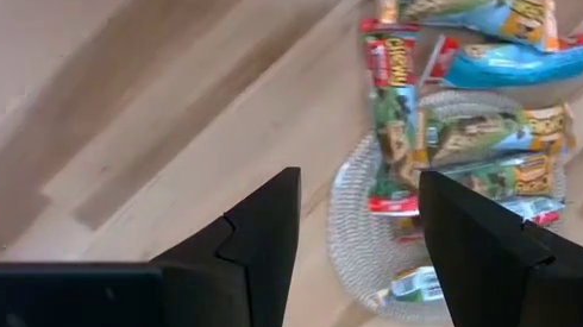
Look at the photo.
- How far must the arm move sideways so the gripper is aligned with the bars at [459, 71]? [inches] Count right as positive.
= 2.9
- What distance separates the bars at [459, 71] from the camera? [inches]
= 10.2
